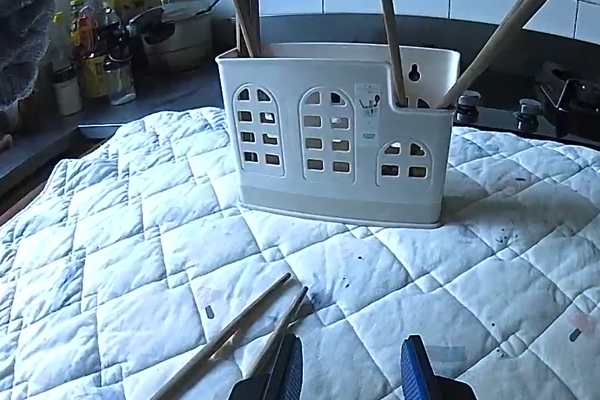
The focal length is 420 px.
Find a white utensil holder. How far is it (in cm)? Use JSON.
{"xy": [323, 144], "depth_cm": 32.6}
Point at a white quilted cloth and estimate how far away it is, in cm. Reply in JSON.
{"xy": [58, 321], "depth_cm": 26.4}
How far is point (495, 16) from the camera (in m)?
0.88
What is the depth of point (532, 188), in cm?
40.9
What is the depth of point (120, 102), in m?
0.80
